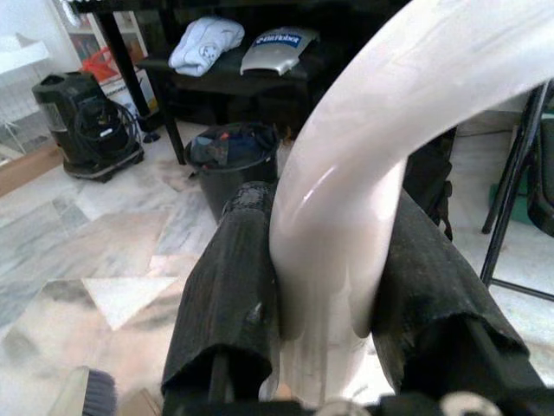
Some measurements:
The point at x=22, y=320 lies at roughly 93.9 centimetres from the camera.
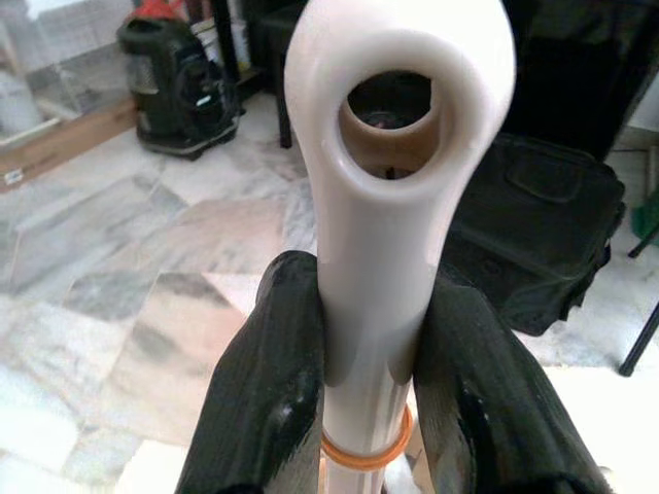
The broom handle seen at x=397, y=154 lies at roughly 6.3 centimetres from the camera.
